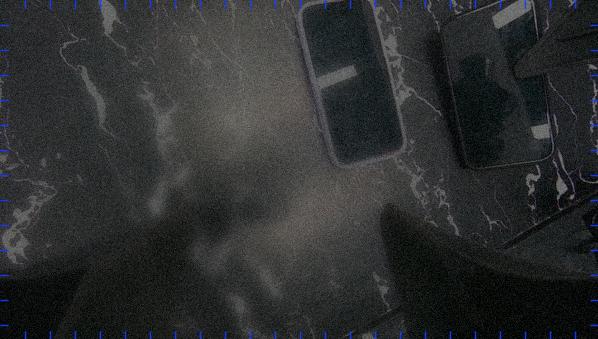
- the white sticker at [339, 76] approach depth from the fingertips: 159 millimeters.
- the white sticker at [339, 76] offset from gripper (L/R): Right: 44 millimeters.
